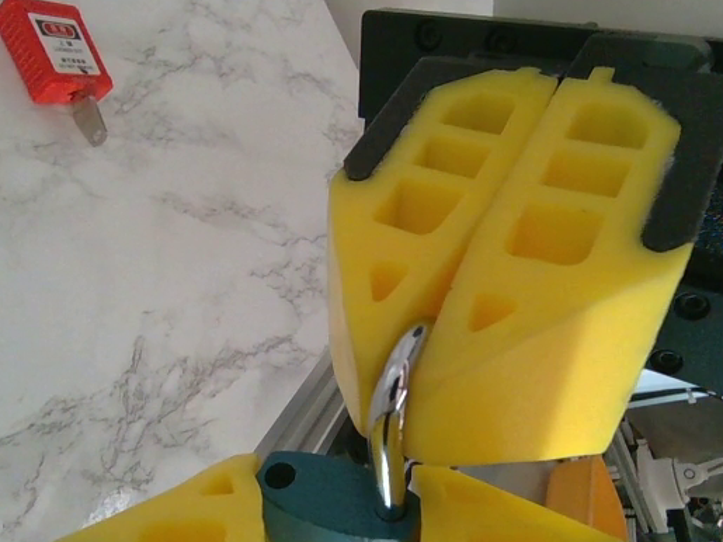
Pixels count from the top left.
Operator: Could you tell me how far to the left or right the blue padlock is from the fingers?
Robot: 0.3cm to the left.
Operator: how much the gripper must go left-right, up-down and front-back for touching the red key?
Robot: 14.8cm to the left, then 5.9cm up, then 23.1cm forward.
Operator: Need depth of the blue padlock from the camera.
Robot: 7.7cm.
